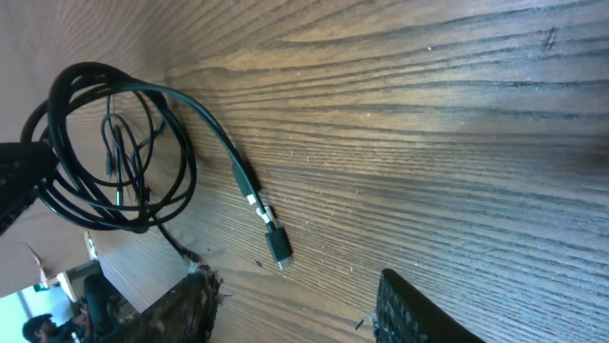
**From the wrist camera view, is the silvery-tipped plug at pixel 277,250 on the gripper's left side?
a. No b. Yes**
b. Yes

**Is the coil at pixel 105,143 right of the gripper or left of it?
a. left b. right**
a. left

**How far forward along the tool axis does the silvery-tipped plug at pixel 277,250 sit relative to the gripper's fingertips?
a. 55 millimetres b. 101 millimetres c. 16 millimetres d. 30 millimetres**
b. 101 millimetres

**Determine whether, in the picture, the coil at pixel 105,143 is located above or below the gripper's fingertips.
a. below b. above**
b. above

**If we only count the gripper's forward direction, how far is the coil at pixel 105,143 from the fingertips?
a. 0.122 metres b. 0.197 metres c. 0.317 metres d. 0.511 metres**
c. 0.317 metres

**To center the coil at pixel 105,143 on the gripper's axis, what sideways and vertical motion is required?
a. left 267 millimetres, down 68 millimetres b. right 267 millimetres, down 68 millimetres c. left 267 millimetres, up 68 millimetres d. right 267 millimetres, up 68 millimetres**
a. left 267 millimetres, down 68 millimetres

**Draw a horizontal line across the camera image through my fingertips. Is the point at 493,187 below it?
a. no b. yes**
a. no

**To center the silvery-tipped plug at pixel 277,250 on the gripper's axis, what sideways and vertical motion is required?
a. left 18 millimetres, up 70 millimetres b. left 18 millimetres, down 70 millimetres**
b. left 18 millimetres, down 70 millimetres

